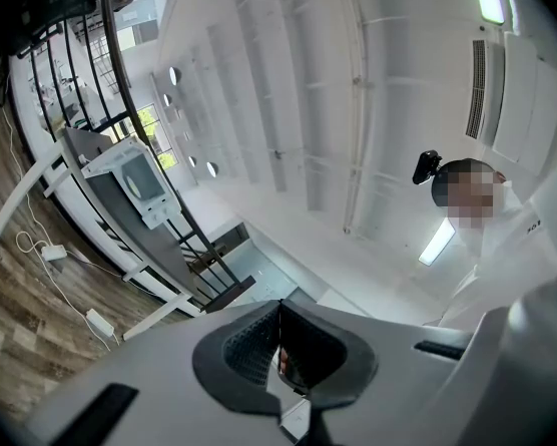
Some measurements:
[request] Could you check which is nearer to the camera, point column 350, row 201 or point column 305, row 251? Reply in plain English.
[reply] Point column 350, row 201, I think.
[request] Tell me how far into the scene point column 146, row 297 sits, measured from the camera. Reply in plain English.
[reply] 1.39 m.
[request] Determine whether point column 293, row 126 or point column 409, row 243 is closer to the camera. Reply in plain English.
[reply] Point column 409, row 243, by the look of it.
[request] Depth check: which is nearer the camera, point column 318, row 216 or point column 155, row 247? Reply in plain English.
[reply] Point column 155, row 247 is closest.
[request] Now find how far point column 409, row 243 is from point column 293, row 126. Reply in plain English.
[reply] ~3.42 m
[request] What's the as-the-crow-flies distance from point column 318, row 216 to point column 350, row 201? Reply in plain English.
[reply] Estimated: 1.25 m.
